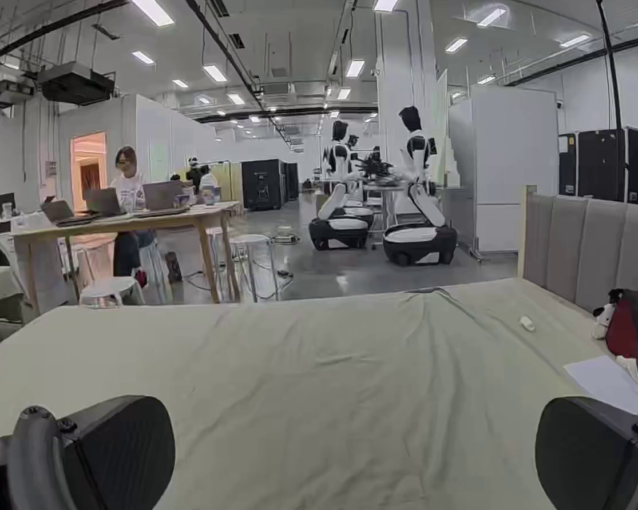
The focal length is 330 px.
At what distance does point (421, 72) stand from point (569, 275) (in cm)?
562.0

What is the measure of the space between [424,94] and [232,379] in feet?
19.62

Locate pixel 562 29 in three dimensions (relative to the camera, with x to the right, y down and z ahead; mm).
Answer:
(5709, -5445, 5003)

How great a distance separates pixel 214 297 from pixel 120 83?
275.98 inches

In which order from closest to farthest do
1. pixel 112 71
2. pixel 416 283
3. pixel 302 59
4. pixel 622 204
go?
1. pixel 622 204
2. pixel 416 283
3. pixel 112 71
4. pixel 302 59

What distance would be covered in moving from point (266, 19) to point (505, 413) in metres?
7.91

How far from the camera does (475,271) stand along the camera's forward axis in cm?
267.4

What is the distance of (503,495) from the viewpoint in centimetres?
32.5

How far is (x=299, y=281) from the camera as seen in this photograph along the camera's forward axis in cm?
287.2

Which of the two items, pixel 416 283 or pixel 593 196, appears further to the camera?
pixel 593 196

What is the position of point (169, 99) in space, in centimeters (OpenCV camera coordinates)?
(-382.7, -377.6, 700.5)

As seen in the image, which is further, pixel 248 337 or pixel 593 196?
pixel 593 196

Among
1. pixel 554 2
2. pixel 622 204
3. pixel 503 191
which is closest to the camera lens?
pixel 622 204

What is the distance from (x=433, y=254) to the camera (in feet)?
9.64

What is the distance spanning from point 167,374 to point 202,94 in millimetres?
8221

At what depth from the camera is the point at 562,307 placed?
2.708 ft

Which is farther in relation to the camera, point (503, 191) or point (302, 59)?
point (302, 59)

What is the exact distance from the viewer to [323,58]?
7.17 meters

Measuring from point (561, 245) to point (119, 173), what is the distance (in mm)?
3162

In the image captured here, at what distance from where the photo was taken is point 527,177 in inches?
108.47

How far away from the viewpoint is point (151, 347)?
0.84m

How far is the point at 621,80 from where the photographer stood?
12.189 ft

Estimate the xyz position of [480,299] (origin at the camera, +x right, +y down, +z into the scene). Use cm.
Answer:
(53.8, 15.6, 99.4)
